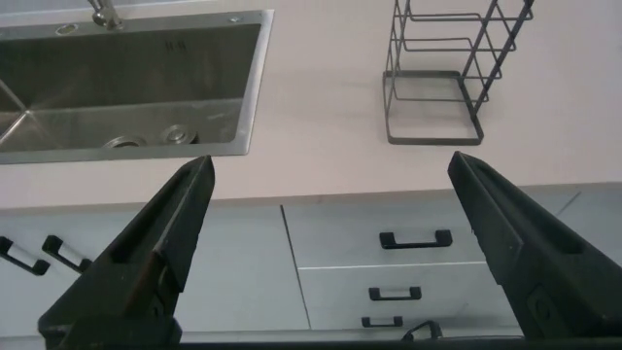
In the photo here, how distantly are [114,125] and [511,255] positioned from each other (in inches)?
31.70

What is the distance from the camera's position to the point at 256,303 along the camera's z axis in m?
0.677

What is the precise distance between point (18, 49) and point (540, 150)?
0.968m

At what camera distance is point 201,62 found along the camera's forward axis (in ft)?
2.210

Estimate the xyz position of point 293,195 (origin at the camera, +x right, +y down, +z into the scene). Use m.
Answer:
(-0.019, 0.017, 0.346)

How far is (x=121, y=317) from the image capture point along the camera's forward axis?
0.064 m

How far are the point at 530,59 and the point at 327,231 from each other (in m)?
0.443

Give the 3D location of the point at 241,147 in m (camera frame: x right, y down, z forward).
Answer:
(-0.087, -0.041, 0.396)

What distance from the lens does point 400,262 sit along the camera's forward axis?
20.89 inches

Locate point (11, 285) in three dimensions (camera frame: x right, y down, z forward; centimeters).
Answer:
(-53.8, 18.9, 56.1)

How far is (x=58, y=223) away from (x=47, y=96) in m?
0.510

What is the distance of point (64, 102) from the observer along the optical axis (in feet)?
2.408

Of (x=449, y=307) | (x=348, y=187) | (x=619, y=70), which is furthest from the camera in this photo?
(x=449, y=307)

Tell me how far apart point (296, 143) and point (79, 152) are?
286mm

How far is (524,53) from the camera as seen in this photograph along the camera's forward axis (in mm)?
533

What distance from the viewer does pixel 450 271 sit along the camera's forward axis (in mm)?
575

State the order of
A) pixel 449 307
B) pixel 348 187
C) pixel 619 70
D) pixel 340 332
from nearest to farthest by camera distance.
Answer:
pixel 348 187 → pixel 619 70 → pixel 449 307 → pixel 340 332

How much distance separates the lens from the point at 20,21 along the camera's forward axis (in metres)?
0.711

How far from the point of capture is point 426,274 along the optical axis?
579 millimetres

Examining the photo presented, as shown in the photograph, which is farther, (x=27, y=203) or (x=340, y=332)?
(x=340, y=332)

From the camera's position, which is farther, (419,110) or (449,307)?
(449,307)

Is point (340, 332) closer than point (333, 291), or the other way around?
point (333, 291)

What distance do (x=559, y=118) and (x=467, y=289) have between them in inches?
15.46
